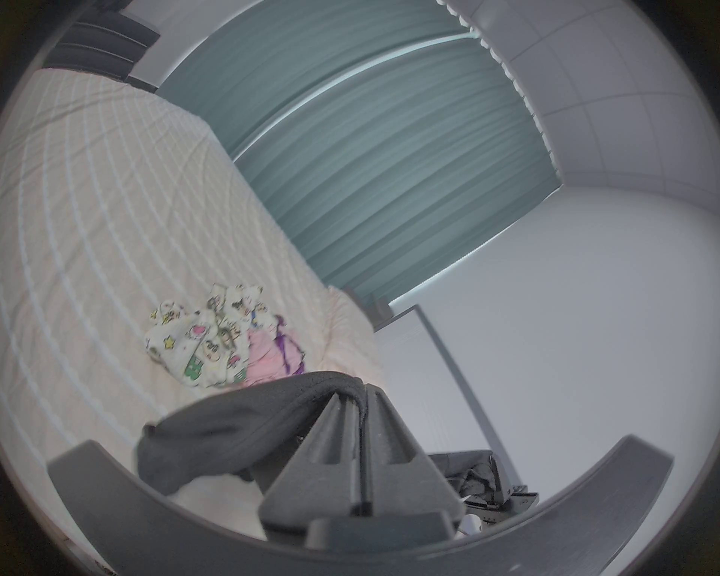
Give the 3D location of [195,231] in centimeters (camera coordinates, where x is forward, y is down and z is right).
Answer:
(49.1, -17.8, -51.9)

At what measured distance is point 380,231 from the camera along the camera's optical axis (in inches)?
60.17

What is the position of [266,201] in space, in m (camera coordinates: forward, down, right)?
(1.403, -0.692, -0.750)

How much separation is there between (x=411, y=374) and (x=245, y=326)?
0.815 meters

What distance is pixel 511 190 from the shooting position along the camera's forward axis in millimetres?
1379

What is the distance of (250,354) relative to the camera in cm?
38.3

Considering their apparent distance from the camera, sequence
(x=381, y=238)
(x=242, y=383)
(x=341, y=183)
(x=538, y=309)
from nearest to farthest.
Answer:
(x=242, y=383)
(x=538, y=309)
(x=341, y=183)
(x=381, y=238)

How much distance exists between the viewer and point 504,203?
143.2 cm

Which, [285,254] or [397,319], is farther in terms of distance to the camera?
[397,319]

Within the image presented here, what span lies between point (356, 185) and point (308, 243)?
59.9 cm

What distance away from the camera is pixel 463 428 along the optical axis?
55.4 cm

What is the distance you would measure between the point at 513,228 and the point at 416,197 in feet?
3.134

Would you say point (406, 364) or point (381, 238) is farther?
point (381, 238)

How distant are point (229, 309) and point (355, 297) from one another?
1.331 meters

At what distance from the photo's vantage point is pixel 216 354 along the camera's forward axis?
0.327 m

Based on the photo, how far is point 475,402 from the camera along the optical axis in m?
0.612

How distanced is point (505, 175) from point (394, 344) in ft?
5.719

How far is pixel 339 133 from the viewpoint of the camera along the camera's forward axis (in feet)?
4.028

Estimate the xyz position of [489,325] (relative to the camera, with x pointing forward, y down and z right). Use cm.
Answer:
(87.7, 19.4, 66.9)

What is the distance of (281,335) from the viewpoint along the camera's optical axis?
561mm

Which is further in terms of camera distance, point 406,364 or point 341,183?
point 341,183

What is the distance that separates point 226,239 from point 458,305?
1.264 meters

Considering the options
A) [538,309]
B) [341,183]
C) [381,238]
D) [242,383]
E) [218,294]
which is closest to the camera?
[242,383]
